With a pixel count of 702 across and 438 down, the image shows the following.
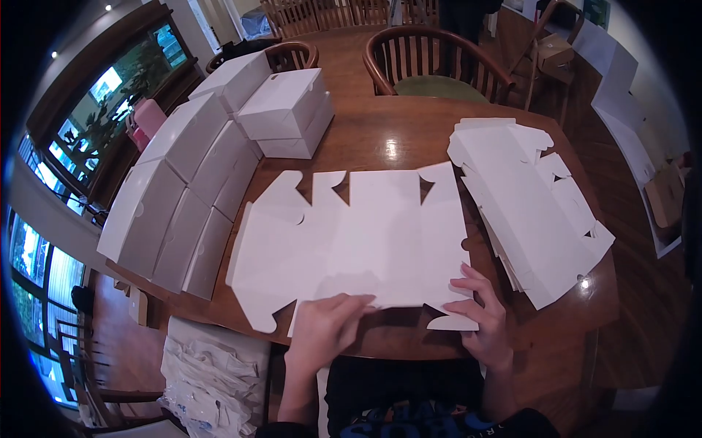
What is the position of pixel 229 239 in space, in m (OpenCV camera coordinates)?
(-0.249, 0.028, 0.402)

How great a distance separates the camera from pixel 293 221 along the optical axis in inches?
15.35

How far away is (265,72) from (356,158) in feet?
1.018

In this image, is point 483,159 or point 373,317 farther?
point 483,159

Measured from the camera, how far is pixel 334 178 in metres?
0.401

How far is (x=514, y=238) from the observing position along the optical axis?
29.7 cm

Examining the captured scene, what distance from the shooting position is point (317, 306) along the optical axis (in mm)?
235

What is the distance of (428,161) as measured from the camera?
0.404 m

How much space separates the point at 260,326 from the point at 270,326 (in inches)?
0.64

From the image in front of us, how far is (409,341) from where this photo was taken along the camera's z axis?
11.07 inches

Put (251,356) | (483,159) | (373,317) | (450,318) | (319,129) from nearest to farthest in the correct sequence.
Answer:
(450,318)
(373,317)
(483,159)
(319,129)
(251,356)

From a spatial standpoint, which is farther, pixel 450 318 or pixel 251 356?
pixel 251 356

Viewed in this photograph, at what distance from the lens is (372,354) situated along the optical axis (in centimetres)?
27.8

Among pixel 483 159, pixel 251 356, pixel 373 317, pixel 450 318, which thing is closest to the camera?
pixel 450 318

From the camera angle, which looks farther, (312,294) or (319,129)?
(319,129)

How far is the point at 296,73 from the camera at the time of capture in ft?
1.275

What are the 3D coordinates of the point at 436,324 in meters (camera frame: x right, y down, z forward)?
(0.091, 0.109, 0.222)

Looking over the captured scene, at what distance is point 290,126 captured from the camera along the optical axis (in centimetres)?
36.7

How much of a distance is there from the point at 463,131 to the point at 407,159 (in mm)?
142

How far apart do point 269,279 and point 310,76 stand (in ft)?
1.284

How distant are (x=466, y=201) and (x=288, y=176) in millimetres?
318

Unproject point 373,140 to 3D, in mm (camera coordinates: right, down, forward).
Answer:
(42, -183, 458)

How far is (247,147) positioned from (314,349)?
16.05 inches
